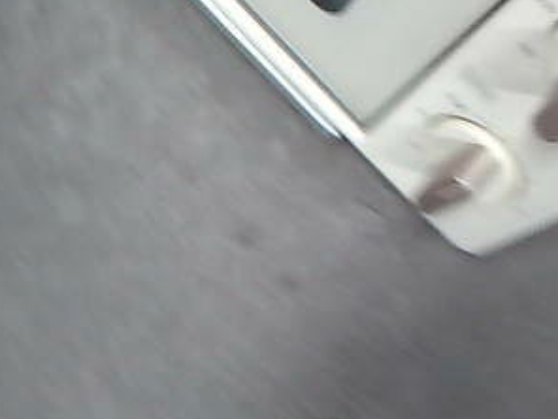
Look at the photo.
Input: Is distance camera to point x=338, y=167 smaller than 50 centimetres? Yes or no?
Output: Yes.
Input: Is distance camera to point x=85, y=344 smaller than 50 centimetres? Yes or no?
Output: Yes.
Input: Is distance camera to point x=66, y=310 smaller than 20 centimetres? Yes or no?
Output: No.
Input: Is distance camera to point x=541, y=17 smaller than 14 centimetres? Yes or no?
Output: No.
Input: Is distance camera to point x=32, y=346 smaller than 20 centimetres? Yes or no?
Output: No.
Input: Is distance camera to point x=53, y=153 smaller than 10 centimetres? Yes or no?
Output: No.
